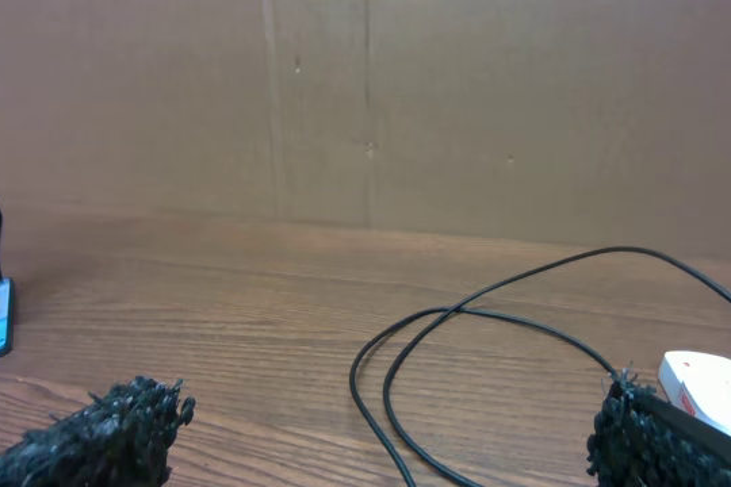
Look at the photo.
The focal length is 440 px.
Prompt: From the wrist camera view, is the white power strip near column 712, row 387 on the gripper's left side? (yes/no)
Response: no

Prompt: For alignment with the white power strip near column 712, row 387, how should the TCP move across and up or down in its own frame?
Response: 21.2 cm right, 13.6 cm down

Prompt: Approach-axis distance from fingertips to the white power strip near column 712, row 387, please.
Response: approx. 15.1 cm

